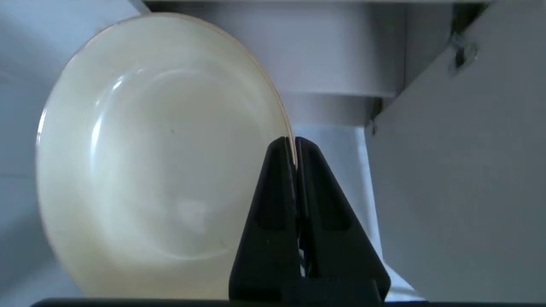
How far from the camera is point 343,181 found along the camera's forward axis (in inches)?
37.04

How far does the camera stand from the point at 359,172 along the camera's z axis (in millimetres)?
935

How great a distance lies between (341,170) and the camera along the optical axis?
0.939m

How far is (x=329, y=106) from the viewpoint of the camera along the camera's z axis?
0.815 m

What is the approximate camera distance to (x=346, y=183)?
0.939 metres
